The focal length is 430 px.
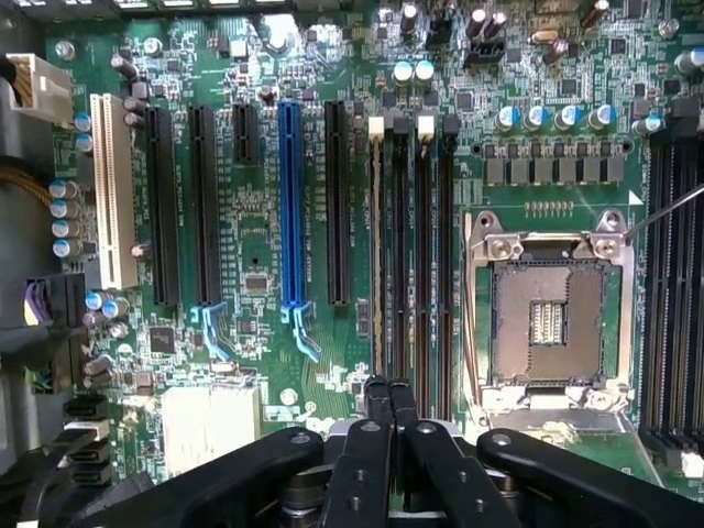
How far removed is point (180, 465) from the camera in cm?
20.6

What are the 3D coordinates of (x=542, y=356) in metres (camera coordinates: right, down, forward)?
(0.088, 0.041, 0.198)

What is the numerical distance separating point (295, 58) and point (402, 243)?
97 mm

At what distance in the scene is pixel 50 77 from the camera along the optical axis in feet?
0.608

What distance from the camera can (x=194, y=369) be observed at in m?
0.210

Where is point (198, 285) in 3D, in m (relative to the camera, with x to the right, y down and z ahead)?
(-0.071, 0.008, 0.200)

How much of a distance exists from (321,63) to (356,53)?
0.016 m

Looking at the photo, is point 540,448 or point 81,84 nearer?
point 540,448

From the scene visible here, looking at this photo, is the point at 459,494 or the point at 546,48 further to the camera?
the point at 546,48

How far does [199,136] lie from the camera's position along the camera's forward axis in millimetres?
191

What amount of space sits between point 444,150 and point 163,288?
14.1cm

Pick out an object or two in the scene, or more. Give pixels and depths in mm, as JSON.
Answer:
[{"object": "ram", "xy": [376, 253], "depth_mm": 198}, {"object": "processor socket", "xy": [548, 308], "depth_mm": 197}]

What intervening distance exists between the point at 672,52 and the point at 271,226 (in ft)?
0.634

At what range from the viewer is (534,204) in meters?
0.195

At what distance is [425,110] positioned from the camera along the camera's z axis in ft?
0.623

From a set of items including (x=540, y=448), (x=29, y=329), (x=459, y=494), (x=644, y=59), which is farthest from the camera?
(x=644, y=59)

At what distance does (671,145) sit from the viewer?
0.185 meters

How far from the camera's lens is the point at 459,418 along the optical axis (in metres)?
0.203
